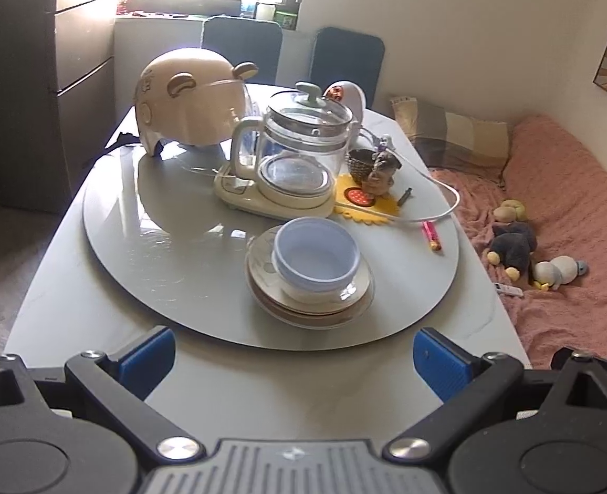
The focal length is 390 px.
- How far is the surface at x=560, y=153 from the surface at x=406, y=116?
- Roughly 86 cm.
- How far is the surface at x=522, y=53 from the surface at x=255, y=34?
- Roughly 144 cm.
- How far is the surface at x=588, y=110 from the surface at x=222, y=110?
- Roughly 200 cm.
